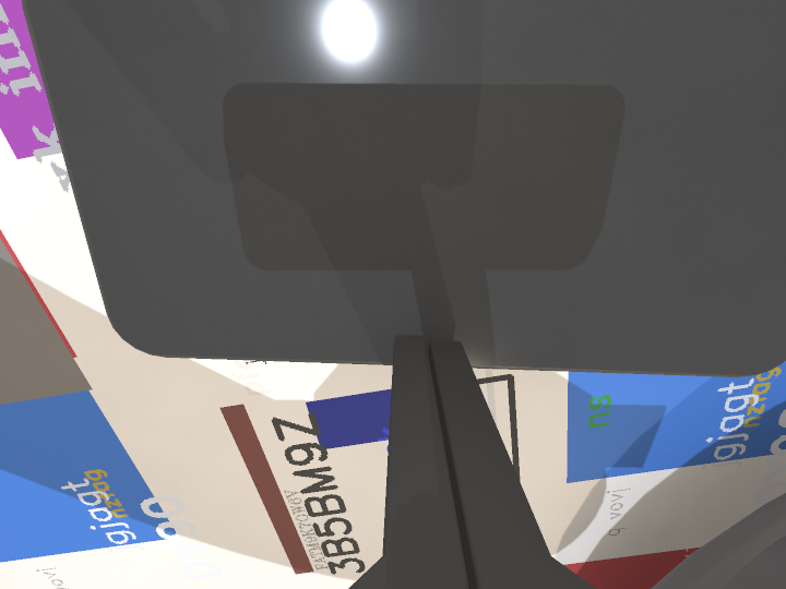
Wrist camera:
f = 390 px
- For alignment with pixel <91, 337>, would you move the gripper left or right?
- left
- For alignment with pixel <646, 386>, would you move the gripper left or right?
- right
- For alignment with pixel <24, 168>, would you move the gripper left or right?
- left
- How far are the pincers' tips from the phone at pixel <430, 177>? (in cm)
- 4.1 cm
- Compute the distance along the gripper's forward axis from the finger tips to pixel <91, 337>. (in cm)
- 1.1 cm
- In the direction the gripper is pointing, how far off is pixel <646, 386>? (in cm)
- 1.2 cm
